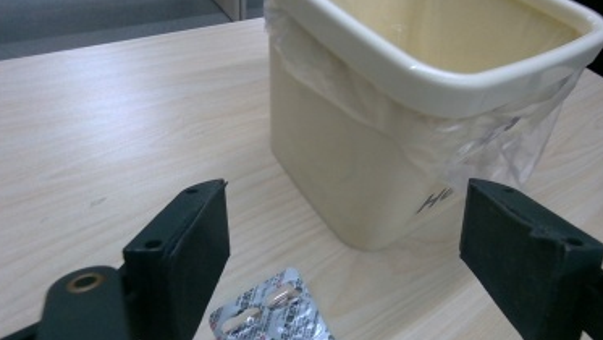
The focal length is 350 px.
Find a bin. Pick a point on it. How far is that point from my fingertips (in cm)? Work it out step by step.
Where the fingertips would meet: pixel (350, 201), depth ≈ 11.4 cm
Bin: pixel (425, 72), depth ≈ 13.6 cm
Ahead = object depth − fingertip depth = 13.6 − 11.4 = 2.2 cm
Right of the fingertips ≈ 3.1 cm
Down from the fingertips ≈ -4.9 cm
Distance = √(ahead² + right² + down²) = √(2.2² + 3.1² + (-4.9)²) = 6.2 cm
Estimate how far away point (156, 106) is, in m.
0.32
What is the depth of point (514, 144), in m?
0.20
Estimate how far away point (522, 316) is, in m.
0.08
